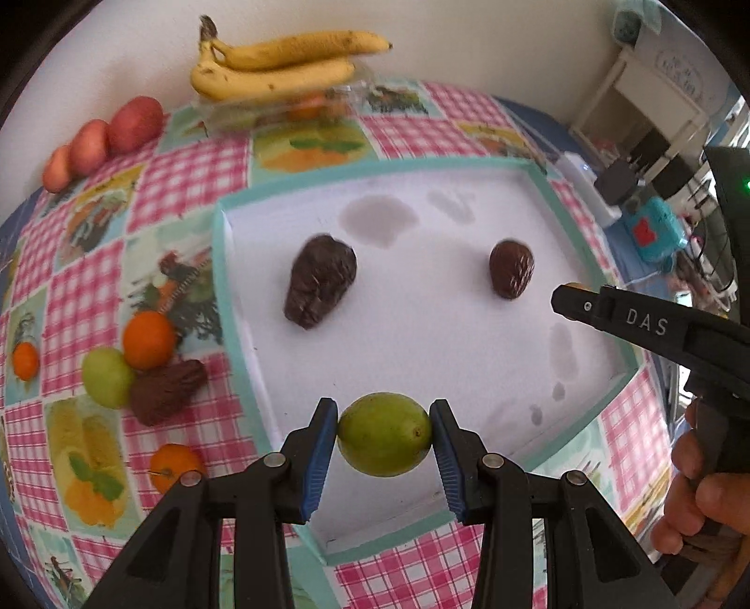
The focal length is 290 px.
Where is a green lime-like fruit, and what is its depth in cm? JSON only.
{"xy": [385, 434], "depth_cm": 9.5}
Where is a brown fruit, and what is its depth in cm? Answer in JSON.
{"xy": [167, 390], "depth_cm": 12.3}
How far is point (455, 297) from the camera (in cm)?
19.0
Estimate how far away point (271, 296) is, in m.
0.169
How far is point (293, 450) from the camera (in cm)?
7.9
